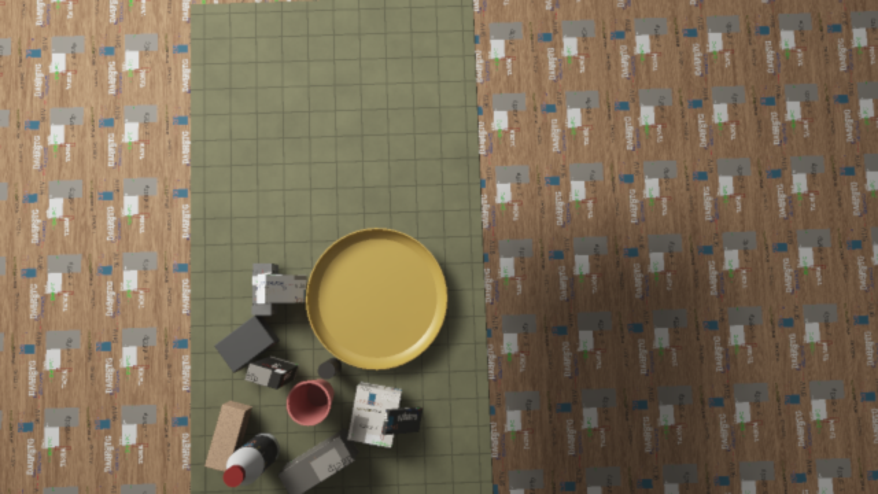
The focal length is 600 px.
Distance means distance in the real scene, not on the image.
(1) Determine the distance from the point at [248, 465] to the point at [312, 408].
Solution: 0.151 metres.
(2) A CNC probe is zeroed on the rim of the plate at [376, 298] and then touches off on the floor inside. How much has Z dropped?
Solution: 0.021 metres.
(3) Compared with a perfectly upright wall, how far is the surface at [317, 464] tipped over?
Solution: 90 deg.
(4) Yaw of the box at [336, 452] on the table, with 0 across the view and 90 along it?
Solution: 32 deg.
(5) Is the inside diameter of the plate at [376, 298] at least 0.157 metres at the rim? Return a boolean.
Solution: True
